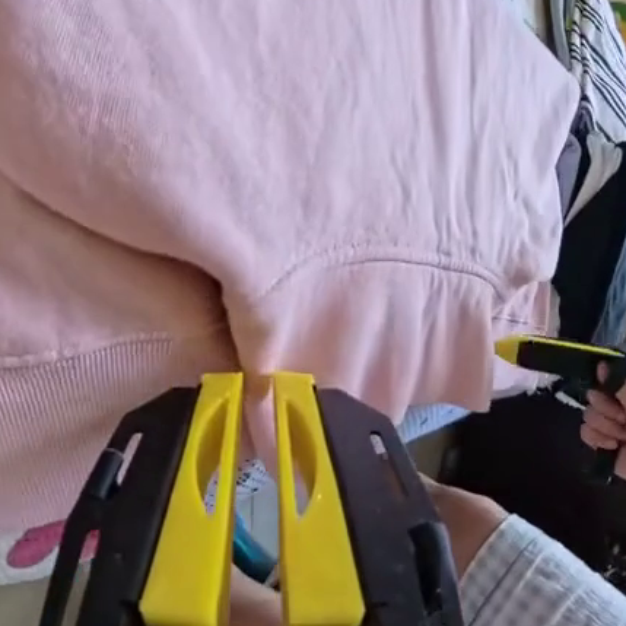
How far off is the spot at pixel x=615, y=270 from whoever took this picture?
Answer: Looks like 444 mm.
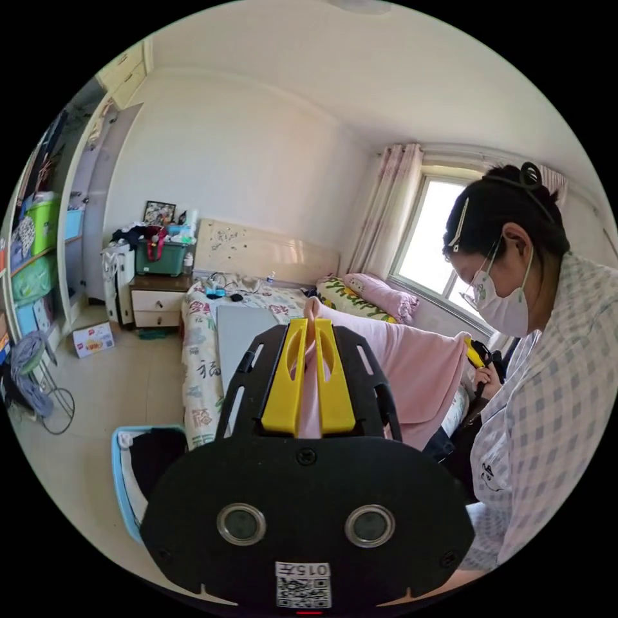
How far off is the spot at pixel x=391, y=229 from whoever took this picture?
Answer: Looks like 1788 mm.
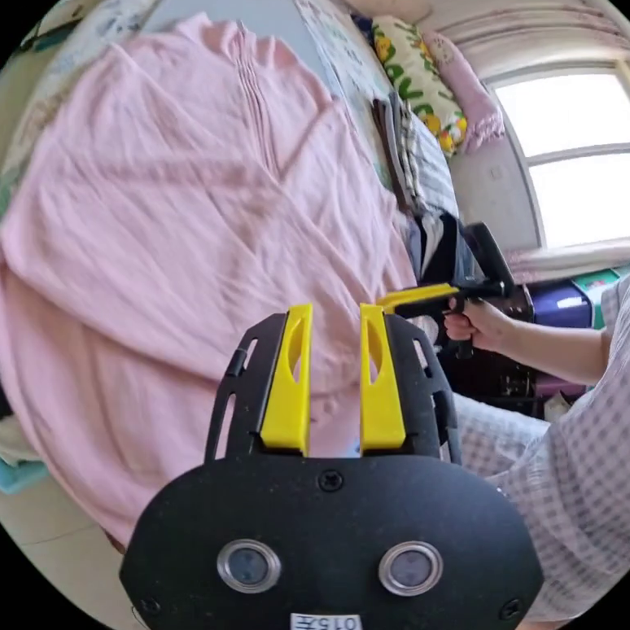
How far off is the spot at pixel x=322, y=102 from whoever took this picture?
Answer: Looks like 303 mm.
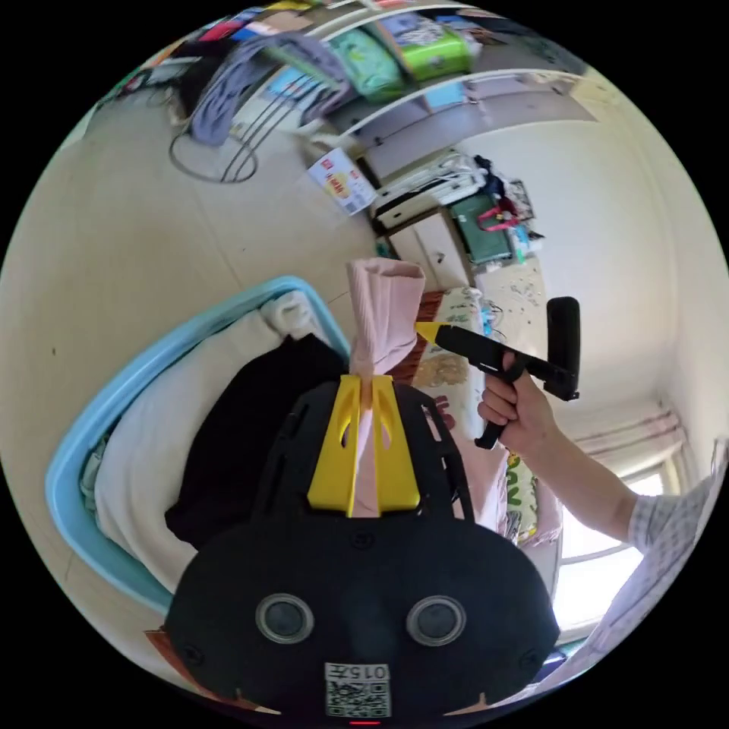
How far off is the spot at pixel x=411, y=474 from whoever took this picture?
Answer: Looks like 69 mm.
